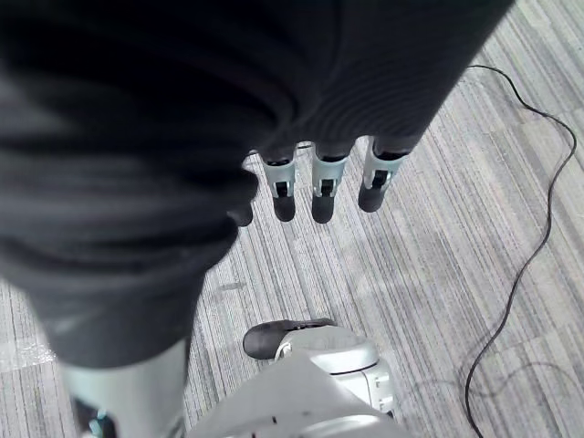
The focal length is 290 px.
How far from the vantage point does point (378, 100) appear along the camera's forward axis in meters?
0.081

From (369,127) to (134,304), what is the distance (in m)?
0.087

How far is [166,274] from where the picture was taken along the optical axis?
6.1 cm

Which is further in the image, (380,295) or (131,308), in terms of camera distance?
(380,295)

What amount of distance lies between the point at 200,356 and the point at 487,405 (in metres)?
0.561

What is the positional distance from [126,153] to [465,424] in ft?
2.398

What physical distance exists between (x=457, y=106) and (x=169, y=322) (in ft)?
2.729

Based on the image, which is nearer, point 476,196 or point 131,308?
point 131,308

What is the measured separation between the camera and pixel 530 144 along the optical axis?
0.669 metres

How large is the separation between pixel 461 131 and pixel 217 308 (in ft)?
2.216

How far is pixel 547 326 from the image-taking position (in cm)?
58.4

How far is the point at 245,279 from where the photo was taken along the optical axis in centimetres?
59.0

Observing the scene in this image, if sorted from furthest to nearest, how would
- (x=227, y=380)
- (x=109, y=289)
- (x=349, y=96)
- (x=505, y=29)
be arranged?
(x=505, y=29) → (x=227, y=380) → (x=349, y=96) → (x=109, y=289)

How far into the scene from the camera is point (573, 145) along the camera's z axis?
672 millimetres

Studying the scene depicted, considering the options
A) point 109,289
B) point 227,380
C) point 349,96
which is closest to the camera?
point 109,289

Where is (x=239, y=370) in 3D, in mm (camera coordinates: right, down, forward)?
(-71, 263, 559)

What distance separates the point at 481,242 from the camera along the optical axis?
2.019ft

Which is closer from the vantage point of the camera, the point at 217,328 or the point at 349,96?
the point at 349,96

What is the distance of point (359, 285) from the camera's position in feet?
1.935

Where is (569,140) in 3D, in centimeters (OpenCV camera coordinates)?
(69.6, -22.2, 67.5)

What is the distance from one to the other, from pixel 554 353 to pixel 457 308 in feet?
0.702

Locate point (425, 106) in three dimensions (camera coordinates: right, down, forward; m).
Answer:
(0.046, -0.039, 0.089)

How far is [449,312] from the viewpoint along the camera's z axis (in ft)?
1.906
